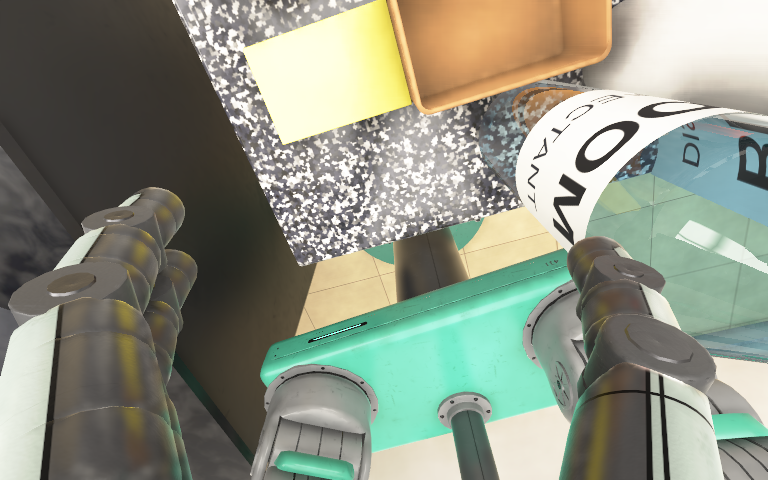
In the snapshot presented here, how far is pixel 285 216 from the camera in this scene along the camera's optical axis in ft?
1.277

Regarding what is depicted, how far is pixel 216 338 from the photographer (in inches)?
24.40

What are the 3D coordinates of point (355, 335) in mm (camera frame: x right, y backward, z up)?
(-44, -554, -146)

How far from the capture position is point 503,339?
1.746 ft

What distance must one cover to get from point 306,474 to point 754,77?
1.756 ft

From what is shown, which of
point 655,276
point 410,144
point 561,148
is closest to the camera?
point 655,276

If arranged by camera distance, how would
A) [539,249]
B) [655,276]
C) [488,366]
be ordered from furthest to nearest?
[539,249] > [488,366] > [655,276]

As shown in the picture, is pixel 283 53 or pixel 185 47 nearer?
pixel 283 53

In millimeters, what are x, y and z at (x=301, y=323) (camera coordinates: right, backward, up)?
(-368, -1617, -372)

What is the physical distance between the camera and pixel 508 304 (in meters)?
0.504

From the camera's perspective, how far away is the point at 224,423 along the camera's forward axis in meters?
0.554

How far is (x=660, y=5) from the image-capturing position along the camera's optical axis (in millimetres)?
246

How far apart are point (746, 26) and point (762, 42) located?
0.051 ft

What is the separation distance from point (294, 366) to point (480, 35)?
0.496m

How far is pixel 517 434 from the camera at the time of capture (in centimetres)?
154.0

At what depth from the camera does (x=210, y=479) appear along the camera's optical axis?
0.605 m

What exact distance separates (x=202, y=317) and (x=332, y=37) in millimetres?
498

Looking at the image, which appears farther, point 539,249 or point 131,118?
point 539,249

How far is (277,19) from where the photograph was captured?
0.306 meters

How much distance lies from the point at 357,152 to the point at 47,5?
0.474 m

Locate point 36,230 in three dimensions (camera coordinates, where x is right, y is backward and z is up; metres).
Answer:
(-0.376, -0.392, 0.010)

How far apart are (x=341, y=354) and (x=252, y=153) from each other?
32.6cm

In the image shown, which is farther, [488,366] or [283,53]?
[488,366]
